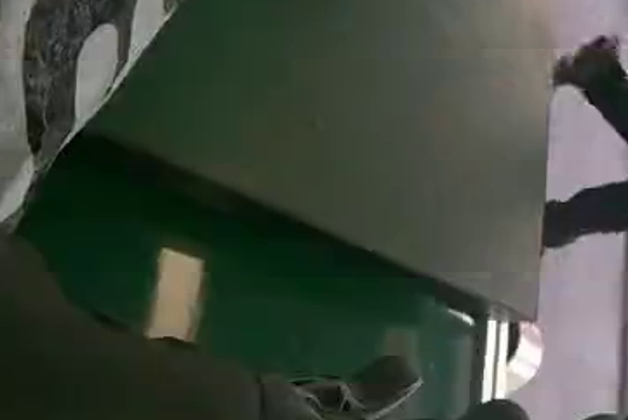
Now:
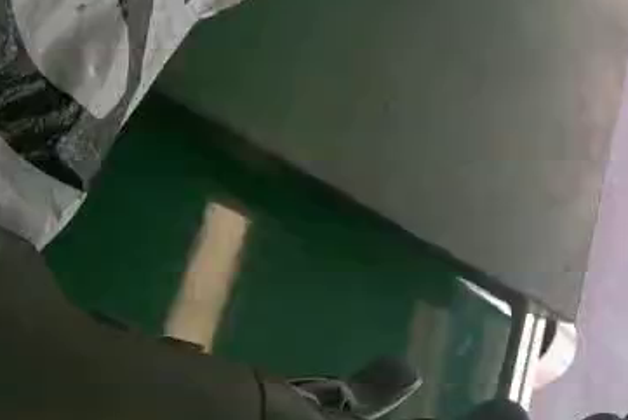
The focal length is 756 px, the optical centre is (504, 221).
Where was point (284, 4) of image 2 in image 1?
[199, 29]
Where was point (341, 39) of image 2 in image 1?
[262, 60]
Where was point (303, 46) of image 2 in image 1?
[224, 69]
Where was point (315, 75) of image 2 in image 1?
[240, 98]
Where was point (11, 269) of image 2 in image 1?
on the gripper
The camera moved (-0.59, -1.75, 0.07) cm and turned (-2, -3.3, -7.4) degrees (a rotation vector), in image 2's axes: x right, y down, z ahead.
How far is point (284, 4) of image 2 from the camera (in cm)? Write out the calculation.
Same point in image 1: (199, 29)
Lens distortion: small
With the camera's turn undone = (199, 29) rotated by (2, 3.3, 7.4) degrees = (274, -30)
Shift in y = -30 - 4 = -34 px
Pixels from centre = -30 - 221 = -251 px
Depth = (focal length × move down - pixels from centre × move ahead) / shift = (756 × (-1.75) - (-251) × 0.07) / (-34) = (-1323 - (-17.57)) / (-34) = -1305.43 / (-34) = 38.4 cm
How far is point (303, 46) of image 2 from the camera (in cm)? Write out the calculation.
Same point in image 1: (224, 69)
Lens distortion: small
With the camera's turn undone = (224, 69) rotated by (2, 3.3, 7.4) degrees = (293, 13)
Shift in y = 13 - 46 = -33 px
Pixels from centre = 13 - 221 = -208 px
Depth = (focal length × move down - pixels from centre × move ahead) / shift = (756 × (-1.75) - (-208) × 0.07) / (-33) = (-1323 - (-14.56)) / (-33) = -1308.44 / (-33) = 39.6 cm
